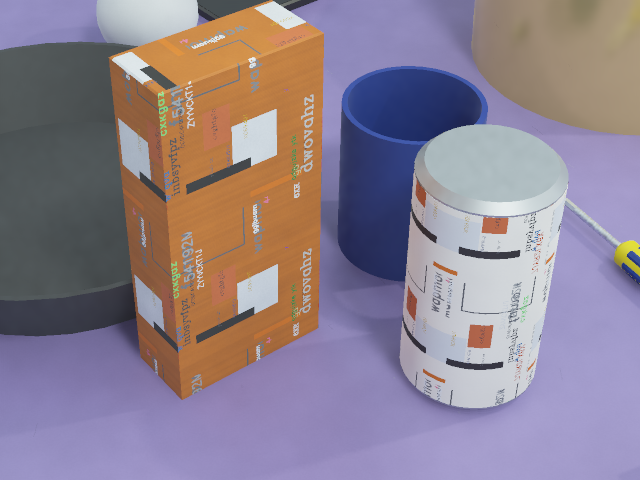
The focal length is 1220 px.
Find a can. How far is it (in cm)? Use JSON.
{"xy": [480, 263], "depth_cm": 51.4}
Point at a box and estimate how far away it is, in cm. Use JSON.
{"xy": [222, 190], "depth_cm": 52.0}
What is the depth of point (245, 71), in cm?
49.3
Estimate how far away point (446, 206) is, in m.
0.51
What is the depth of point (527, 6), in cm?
74.1
